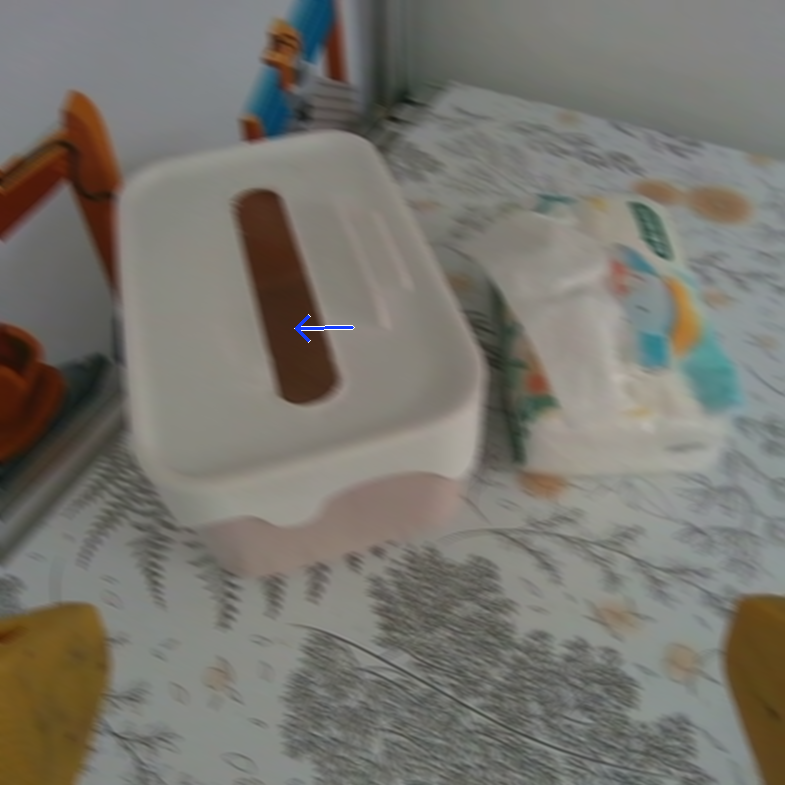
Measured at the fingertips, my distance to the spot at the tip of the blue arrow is 7in.
